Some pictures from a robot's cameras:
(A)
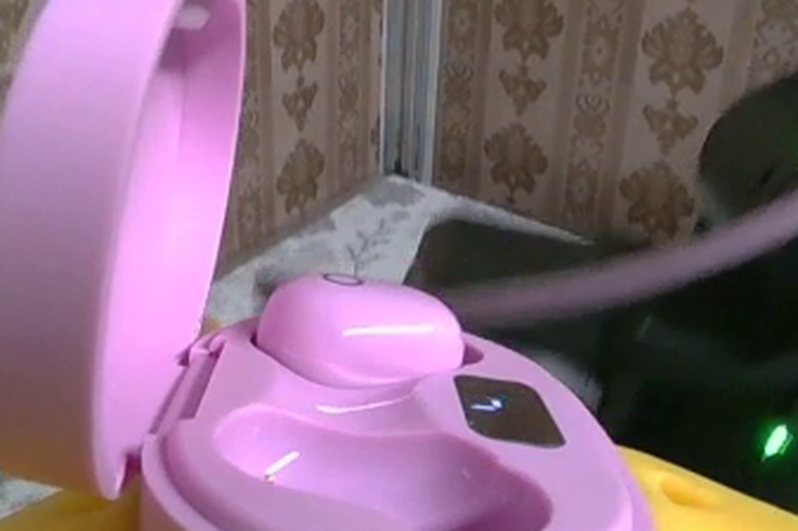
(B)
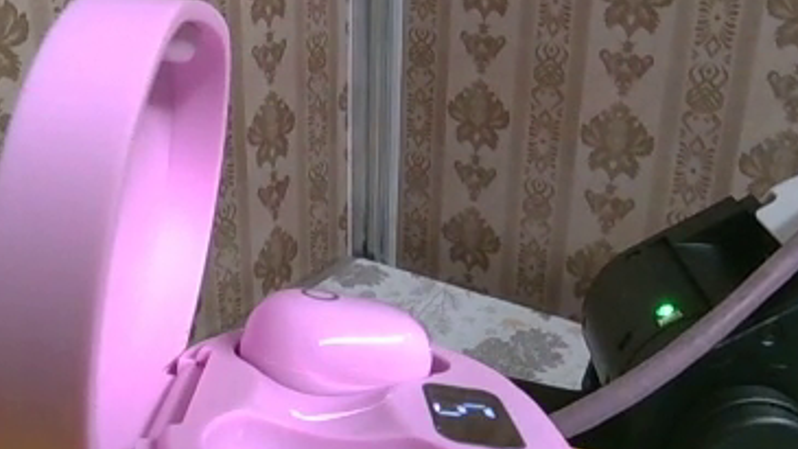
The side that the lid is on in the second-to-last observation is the left.
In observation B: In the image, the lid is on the left.
